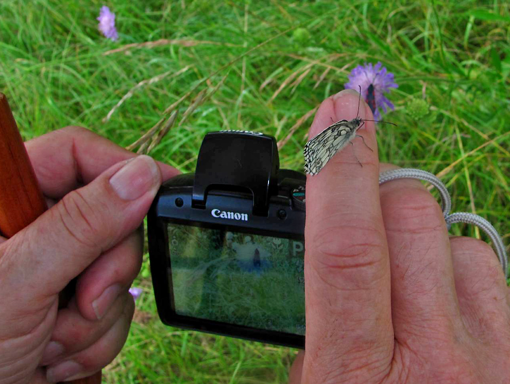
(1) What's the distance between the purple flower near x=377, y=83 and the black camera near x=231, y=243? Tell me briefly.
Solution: Looks like 5 inches.
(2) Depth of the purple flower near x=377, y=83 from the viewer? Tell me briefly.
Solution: It's 16 inches away.
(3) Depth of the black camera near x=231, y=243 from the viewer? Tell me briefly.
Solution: 13 inches from the camera.
